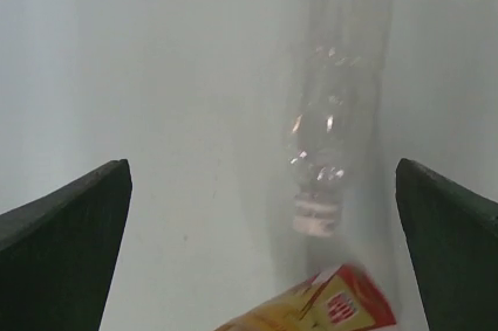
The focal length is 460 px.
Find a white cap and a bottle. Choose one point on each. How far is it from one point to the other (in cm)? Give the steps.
White cap: pixel (315, 216), depth ≈ 32.7 cm
Bottle: pixel (342, 56), depth ≈ 32.8 cm
Offset across the image ≈ 11.6 cm
Depth offset = 32.8 − 32.7 = 0.1 cm
Distance = √(offset across the image² + depth offset²) = √(11.6² + 0.1²) = 11.6 cm
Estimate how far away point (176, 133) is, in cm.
47.8
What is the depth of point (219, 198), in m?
0.434
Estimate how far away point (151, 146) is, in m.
0.499
